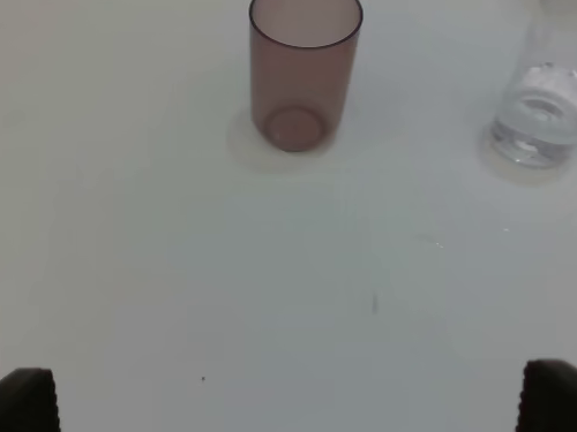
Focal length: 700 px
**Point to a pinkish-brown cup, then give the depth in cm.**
[304, 65], 39.4 centimetres

